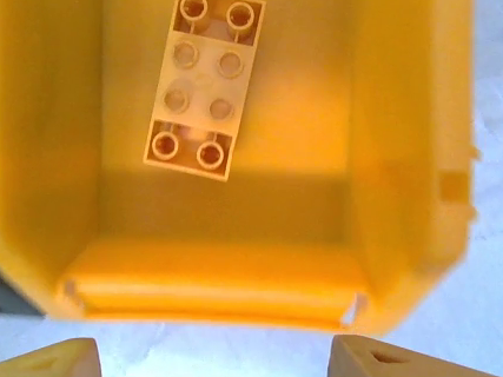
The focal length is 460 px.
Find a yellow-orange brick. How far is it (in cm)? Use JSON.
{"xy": [202, 81], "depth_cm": 16.0}
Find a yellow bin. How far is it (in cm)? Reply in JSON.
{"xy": [411, 140], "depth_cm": 11.8}
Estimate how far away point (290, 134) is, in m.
0.180
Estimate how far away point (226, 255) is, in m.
0.168
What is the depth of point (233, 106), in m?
0.159
